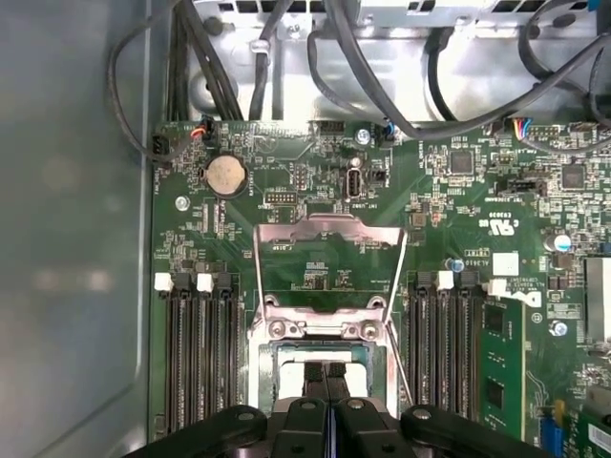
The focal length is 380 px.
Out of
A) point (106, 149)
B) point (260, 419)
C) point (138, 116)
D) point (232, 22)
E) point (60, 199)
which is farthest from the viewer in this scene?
point (232, 22)

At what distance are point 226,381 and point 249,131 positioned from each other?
13.0 centimetres

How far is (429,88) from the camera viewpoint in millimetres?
206

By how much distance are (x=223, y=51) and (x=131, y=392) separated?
191mm

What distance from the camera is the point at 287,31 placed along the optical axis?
213 mm

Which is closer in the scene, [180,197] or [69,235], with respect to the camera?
[69,235]

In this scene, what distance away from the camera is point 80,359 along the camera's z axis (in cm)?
14.3

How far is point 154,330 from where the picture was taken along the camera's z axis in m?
0.195

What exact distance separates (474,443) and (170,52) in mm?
232

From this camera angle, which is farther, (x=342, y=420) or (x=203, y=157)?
(x=203, y=157)

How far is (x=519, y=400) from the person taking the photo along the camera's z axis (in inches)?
6.28

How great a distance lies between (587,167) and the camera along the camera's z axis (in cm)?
19.6

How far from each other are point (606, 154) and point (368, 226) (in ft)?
0.427

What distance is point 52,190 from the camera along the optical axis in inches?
4.96

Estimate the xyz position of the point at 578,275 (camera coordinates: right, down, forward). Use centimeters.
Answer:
(14.2, 2.2, 19.3)

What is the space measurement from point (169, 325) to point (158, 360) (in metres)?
0.019

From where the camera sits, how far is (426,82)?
21.1cm

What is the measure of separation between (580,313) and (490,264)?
0.052 metres

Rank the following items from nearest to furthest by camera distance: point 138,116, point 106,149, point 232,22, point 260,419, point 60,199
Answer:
point 260,419
point 60,199
point 106,149
point 138,116
point 232,22

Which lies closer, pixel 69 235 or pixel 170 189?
pixel 69 235

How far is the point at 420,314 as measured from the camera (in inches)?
7.56

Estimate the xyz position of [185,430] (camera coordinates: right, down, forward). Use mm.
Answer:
(-30, 51, 97)

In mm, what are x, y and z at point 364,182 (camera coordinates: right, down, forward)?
(32, -26, 197)
